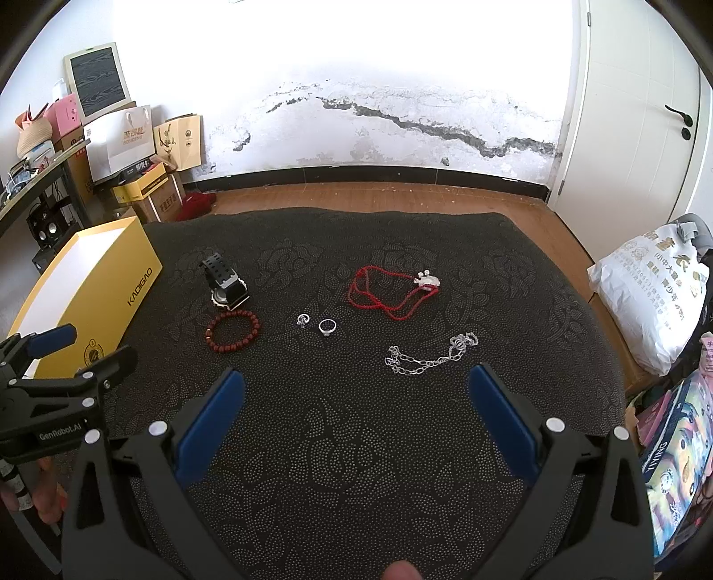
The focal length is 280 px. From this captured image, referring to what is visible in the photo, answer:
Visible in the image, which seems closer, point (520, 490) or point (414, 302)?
point (520, 490)

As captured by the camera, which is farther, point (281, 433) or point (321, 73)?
point (321, 73)

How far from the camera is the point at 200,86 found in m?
1.05

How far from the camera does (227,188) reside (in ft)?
5.19

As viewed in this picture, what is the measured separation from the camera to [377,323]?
303 millimetres

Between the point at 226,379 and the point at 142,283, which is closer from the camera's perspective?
the point at 226,379

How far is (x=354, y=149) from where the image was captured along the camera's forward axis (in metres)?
1.42

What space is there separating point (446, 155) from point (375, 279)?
55.23 inches

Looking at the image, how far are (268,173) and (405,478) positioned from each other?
5.613ft

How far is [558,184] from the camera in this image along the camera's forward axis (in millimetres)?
1289

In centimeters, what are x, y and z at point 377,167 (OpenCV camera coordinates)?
(11.1, -73.0, 148.4)

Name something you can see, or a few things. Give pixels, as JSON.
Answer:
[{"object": "red string necklace", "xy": [388, 292]}, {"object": "silver chain", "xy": [459, 343]}]

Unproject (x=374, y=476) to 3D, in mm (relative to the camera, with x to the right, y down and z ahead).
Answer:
(13, 153, 191)

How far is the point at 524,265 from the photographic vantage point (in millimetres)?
367

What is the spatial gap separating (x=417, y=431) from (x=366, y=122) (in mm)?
1512

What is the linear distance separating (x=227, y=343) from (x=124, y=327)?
0.19m

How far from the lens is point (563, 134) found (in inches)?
44.29

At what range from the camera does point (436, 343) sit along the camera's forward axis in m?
0.28
